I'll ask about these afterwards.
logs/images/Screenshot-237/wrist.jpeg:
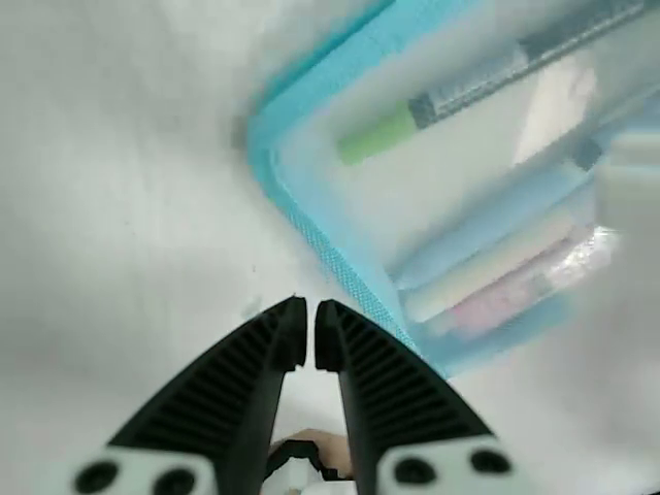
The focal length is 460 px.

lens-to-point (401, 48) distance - 0.15 metres
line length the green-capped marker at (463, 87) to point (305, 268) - 0.09 metres
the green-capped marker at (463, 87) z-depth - 0.16 metres
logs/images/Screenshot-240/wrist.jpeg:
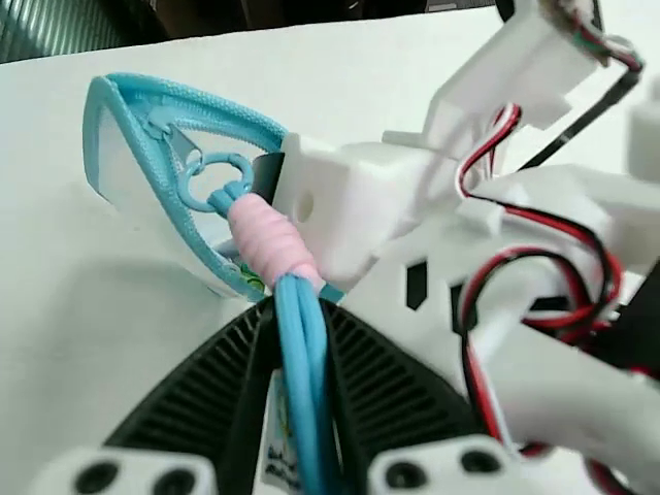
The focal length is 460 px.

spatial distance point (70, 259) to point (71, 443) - 0.15 metres
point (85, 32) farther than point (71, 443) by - 0.82 metres
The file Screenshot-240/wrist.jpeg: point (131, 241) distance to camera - 0.41 metres
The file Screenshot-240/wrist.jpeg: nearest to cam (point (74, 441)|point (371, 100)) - point (74, 441)
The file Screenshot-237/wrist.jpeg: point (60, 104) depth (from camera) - 0.16 metres
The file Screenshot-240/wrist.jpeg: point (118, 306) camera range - 0.38 metres
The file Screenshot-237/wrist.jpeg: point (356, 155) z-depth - 0.17 metres
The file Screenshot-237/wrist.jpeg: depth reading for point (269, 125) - 0.17 metres
